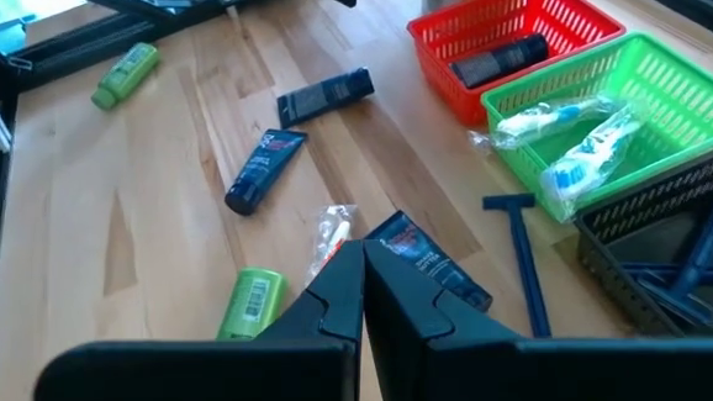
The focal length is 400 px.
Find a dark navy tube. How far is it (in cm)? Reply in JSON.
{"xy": [431, 260], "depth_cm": 28.6}
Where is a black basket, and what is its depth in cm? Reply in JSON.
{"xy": [666, 241], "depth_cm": 28.0}
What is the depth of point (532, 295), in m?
0.273
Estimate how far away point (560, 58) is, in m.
0.321
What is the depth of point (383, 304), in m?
0.079
